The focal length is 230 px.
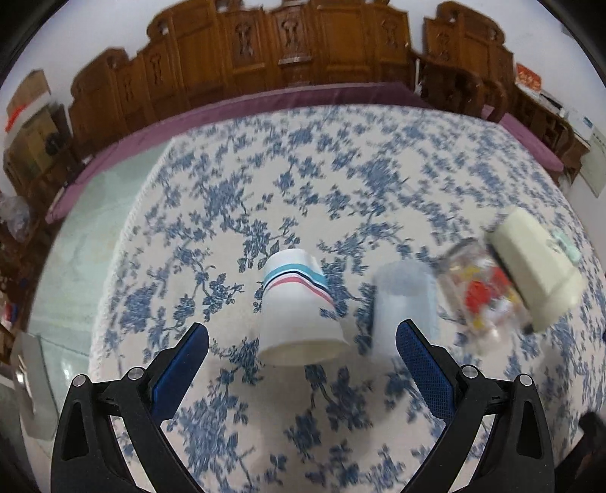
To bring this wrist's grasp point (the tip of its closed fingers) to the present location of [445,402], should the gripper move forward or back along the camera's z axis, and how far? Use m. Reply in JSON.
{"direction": "back", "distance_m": 0.070}

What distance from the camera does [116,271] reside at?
0.891 ft

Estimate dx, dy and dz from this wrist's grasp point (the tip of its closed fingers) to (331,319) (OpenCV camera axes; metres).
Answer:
(0.021, 0.010, 0.033)

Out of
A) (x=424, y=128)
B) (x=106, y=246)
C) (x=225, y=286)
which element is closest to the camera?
(x=225, y=286)

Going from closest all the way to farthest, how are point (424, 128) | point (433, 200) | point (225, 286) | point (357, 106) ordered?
point (225, 286)
point (433, 200)
point (424, 128)
point (357, 106)

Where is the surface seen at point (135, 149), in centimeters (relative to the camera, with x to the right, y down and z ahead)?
(-77.0, -49.7, 78.1)

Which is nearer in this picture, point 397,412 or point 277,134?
point 397,412

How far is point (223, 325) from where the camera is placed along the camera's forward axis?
22.1 centimetres

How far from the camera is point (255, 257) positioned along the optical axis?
261mm

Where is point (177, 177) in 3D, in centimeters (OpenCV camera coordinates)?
(-23.4, -15.0, 37.2)

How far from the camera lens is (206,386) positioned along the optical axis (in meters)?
0.19

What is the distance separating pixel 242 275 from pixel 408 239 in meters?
0.20

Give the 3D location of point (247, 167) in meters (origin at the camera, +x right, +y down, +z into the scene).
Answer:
(-0.091, -0.148, 0.357)

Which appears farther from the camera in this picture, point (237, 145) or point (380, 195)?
point (237, 145)

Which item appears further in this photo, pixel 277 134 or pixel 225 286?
pixel 277 134

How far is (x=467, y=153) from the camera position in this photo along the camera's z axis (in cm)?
35.3

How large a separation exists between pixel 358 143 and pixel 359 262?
24.4cm

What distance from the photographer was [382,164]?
1.094 feet

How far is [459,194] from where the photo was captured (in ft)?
0.95

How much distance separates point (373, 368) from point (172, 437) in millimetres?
214

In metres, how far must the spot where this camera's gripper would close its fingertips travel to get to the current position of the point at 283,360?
0.06

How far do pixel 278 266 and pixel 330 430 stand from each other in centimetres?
15.1

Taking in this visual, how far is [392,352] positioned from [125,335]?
1.000 feet

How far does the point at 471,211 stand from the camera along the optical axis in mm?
271

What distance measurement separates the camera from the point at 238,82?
869 mm

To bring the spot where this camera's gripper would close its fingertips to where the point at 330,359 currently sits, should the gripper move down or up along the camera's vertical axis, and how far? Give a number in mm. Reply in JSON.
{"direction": "down", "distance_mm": 57}

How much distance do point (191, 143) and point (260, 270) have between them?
0.39 m
